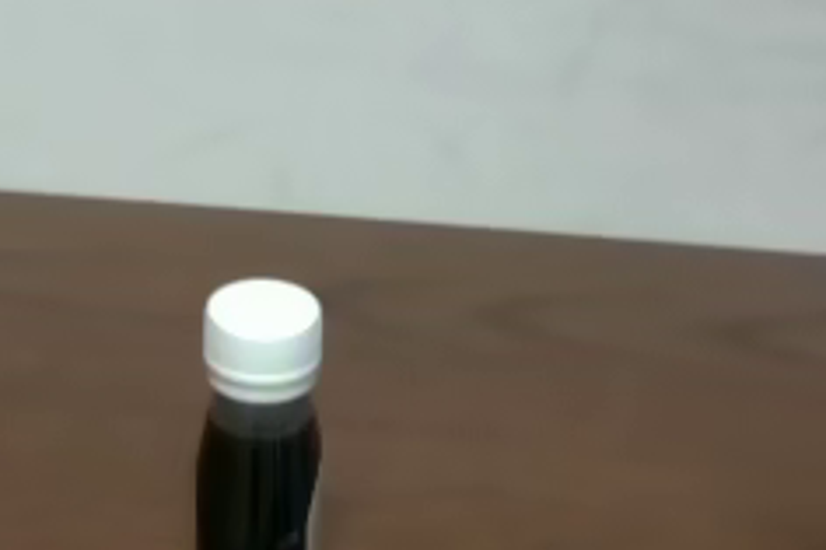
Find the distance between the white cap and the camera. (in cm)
28.1

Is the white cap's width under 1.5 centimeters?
No.

